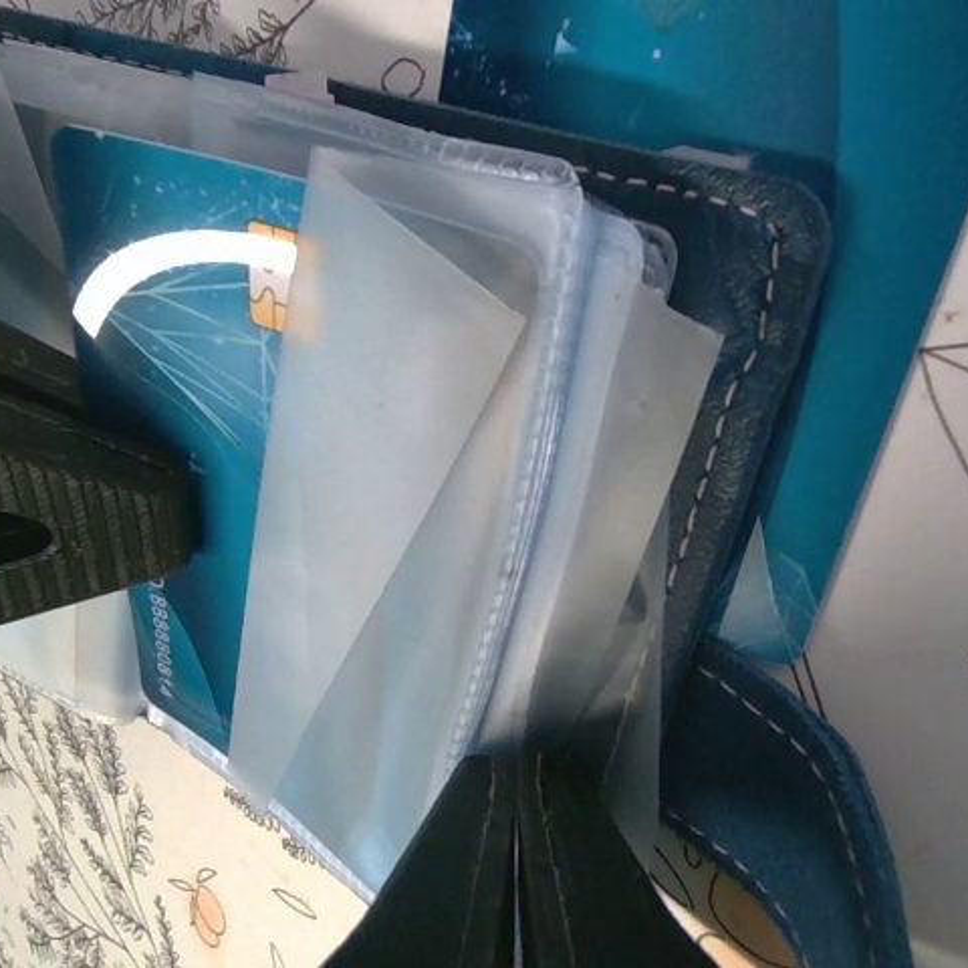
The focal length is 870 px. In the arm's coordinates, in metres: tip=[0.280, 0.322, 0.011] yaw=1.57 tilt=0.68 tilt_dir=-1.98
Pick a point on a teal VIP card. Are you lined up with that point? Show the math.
Teal VIP card: at (178, 361)
Going straight down, the gripper lands at: (557, 780)
Gap right in the picture ~ -0.039 m
Gap up in the picture ~ 0.048 m
Picture right, in the arm's axes = (cos(yaw), sin(yaw)) = (cos(1.57), sin(1.57)) = (0.001, 1.000)
Picture up, in the arm's axes = (-sin(yaw), cos(yaw)) = (-1.000, 0.001)
Move = gap right * picture right + gap up * picture up = -0.039 * (0.001, 1.000) + 0.048 * (-1.000, 0.001) = (-0.048, -0.039) m
New position = tip + move = (0.280, 0.322) + (-0.048, -0.039) = (0.232, 0.283) m
Length of the move = sqrt((-0.048)**2 + (-0.039)**2) = 0.062 m
Lined up (within 0.02 m)? 0.062 >= 0.02, so no
